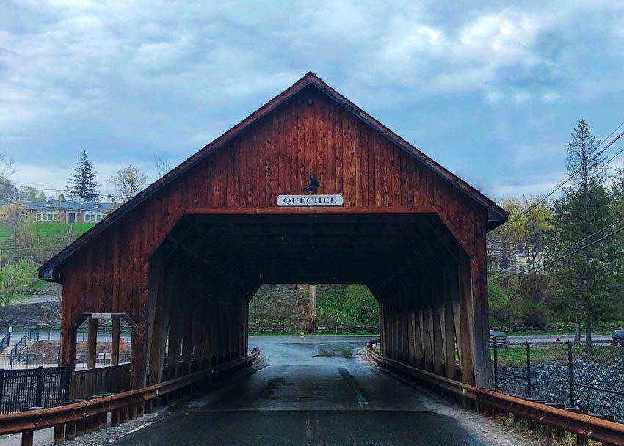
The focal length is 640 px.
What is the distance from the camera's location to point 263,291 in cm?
7856

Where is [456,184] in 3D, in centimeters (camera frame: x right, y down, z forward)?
(360, -96, 1580)

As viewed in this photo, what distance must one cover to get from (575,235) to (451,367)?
33976mm

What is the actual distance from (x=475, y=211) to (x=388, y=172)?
2.42 metres

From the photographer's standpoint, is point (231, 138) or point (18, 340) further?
point (18, 340)

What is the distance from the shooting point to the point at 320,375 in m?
28.6

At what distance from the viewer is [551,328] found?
66875 mm

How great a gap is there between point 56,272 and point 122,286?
1.86 m

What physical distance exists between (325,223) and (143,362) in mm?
6812

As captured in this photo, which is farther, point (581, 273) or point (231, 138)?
point (581, 273)

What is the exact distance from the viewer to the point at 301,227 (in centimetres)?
2028

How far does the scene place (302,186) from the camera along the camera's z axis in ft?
54.0

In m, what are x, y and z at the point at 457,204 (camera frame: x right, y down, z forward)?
(3.72, -0.48, 16.22)

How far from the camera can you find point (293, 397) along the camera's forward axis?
1927 centimetres

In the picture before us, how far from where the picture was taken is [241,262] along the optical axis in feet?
89.7

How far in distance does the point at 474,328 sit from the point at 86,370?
372 inches

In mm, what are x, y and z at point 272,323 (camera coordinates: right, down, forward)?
(-4391, 11203, 71062)

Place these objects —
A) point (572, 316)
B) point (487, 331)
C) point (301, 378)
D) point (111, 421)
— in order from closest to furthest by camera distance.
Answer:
point (111, 421) → point (487, 331) → point (301, 378) → point (572, 316)

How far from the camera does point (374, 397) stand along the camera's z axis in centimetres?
1898

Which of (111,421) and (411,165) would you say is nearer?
(111,421)

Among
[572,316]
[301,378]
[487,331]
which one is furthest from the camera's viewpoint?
[572,316]

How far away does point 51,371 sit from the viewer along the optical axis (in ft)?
46.6

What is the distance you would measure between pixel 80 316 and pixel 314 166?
725 centimetres
